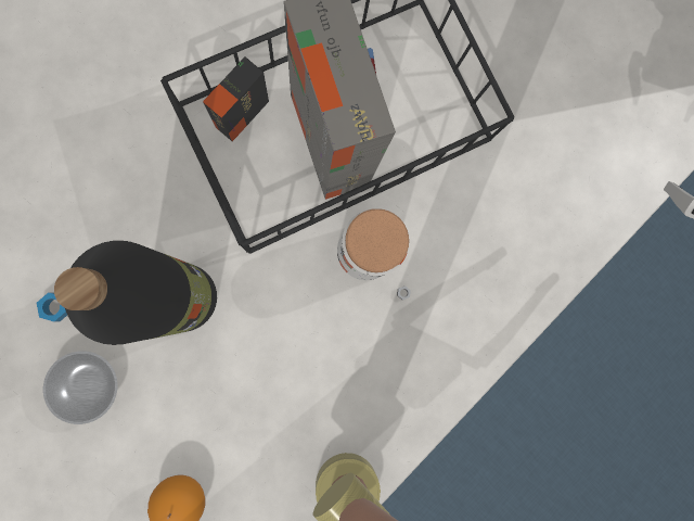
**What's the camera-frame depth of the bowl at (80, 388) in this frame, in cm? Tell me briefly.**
Approximately 64.8 centimetres.

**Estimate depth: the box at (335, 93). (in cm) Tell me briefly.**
48.4 centimetres, roughly.

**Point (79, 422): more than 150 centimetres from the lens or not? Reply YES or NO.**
NO

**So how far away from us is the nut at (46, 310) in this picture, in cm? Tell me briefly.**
64.8 centimetres.

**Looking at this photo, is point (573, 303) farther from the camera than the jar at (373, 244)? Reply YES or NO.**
YES

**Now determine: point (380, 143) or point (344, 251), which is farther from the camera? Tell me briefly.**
Point (344, 251) is farther.

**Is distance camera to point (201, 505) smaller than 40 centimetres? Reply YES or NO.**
NO

